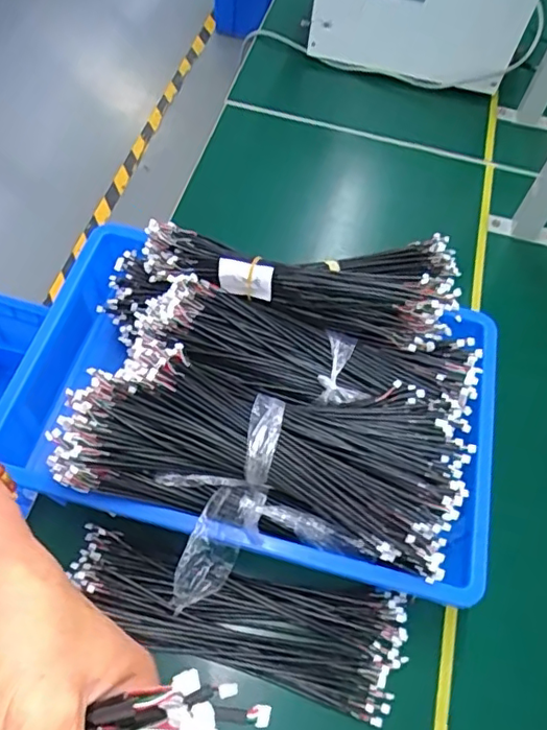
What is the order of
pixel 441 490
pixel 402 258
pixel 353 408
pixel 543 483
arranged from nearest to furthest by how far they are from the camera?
pixel 441 490
pixel 353 408
pixel 543 483
pixel 402 258

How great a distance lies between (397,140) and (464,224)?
0.163 metres

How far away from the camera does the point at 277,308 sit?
1.848 ft

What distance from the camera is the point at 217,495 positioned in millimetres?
491

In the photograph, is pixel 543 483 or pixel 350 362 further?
pixel 543 483

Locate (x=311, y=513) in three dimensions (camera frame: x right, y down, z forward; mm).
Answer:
(31, 122, 484)

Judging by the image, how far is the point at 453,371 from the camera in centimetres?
52.8

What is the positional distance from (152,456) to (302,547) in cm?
14.1

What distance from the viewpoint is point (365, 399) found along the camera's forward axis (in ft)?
1.709

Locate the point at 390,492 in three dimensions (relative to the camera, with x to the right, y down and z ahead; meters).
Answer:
(0.093, 0.101, 0.467)

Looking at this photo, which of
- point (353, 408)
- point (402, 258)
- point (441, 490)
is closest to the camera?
point (441, 490)

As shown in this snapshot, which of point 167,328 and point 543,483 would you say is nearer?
point 167,328

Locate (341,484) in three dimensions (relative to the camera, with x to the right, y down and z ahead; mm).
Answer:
(55, 97, 476)

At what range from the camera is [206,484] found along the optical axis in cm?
48.9

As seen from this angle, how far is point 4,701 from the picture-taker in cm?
17.6

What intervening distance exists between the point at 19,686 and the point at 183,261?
0.444m

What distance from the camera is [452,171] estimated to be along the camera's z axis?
32.99 inches

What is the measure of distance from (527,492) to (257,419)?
1.007 ft

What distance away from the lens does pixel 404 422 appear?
50.3cm

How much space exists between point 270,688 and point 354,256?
474 mm

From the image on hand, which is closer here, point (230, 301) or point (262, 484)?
point (262, 484)

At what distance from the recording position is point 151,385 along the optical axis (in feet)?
1.623

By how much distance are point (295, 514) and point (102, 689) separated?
295mm
